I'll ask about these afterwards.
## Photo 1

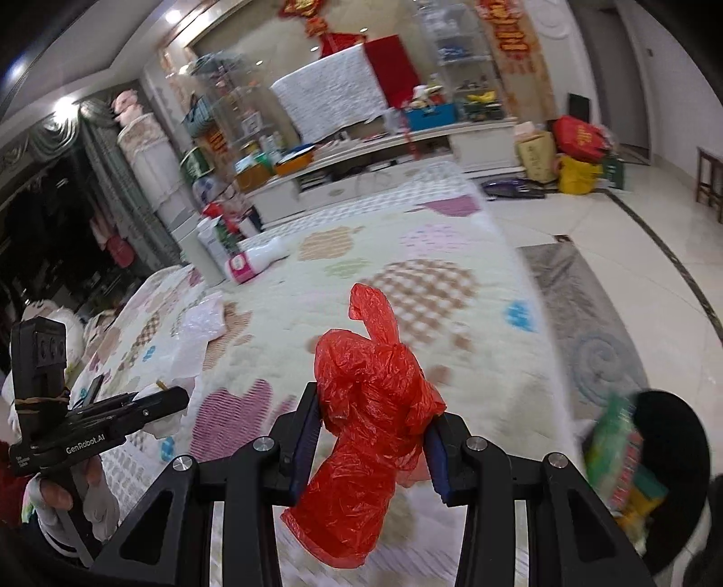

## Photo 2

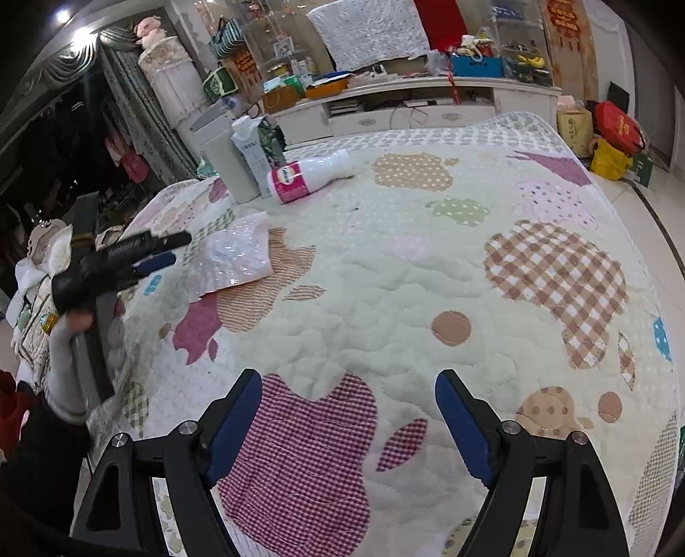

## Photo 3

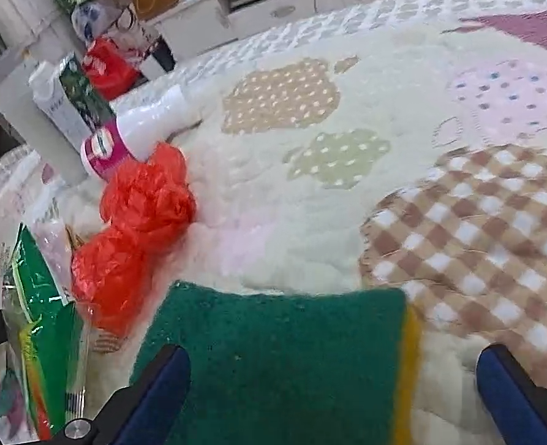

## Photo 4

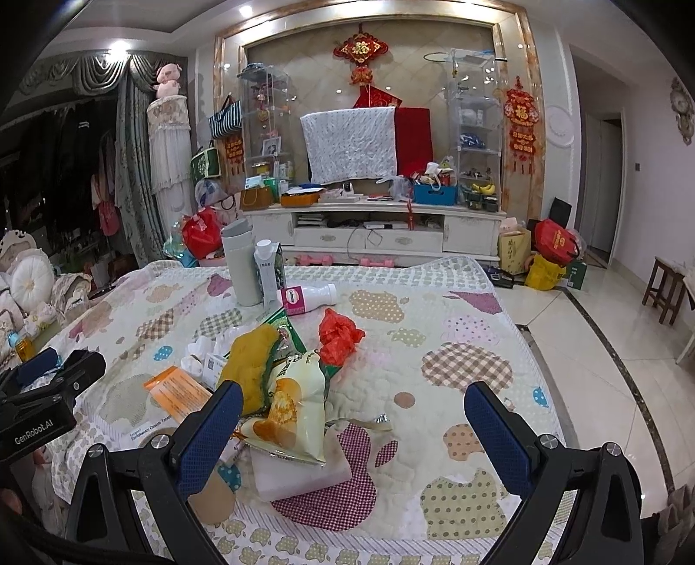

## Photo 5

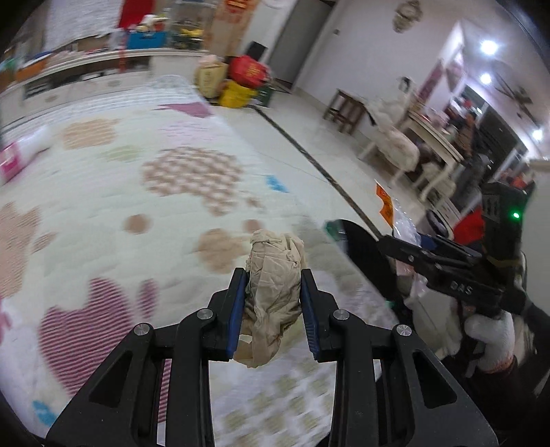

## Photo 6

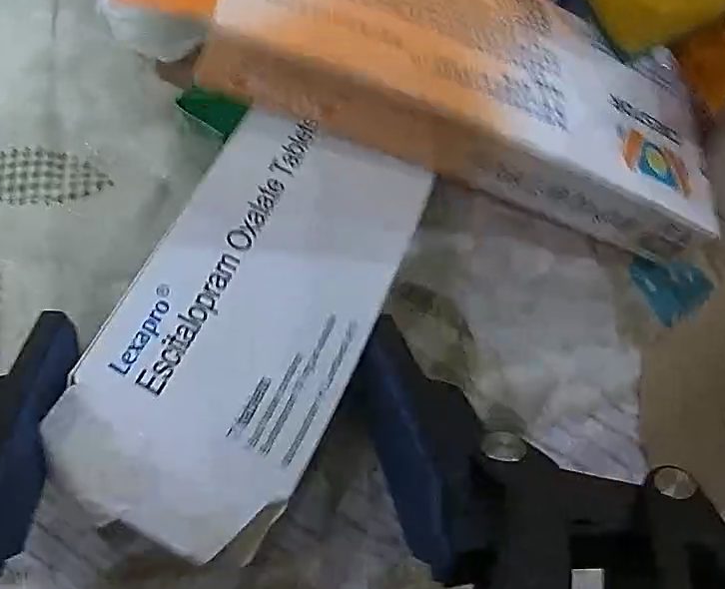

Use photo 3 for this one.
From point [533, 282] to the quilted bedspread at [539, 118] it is 10.1 centimeters.
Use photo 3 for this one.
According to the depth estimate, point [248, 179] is 22.4 centimeters from the camera.
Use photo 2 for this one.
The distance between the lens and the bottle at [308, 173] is 30.0 centimeters.
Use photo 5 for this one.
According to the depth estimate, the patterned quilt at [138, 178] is 21.3 centimeters from the camera.
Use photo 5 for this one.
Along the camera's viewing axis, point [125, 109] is 29.7 centimeters out.
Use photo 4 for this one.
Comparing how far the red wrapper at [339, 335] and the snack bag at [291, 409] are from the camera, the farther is the red wrapper.
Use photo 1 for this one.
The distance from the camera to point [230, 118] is 161.3 centimeters.
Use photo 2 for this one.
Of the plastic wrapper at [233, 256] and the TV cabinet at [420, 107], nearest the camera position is the plastic wrapper.
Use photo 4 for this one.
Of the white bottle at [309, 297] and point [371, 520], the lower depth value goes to point [371, 520].
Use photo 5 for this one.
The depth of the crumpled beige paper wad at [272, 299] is 10.9 centimeters.
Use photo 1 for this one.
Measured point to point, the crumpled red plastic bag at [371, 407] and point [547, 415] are 13.3 centimeters apart.
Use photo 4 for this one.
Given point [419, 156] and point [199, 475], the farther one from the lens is point [419, 156].
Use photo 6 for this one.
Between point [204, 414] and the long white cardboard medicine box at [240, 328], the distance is 1.6 centimeters.
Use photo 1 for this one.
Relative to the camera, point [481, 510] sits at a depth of 5.2 centimeters.
